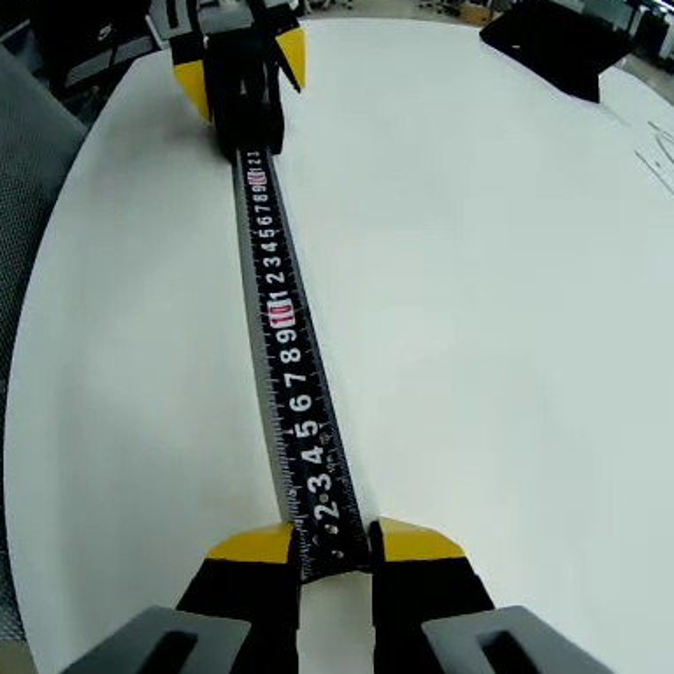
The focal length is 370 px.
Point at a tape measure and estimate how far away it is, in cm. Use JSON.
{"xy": [301, 423], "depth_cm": 13.5}
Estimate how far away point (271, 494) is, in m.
0.131
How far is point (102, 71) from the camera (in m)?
0.694
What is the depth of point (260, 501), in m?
0.130
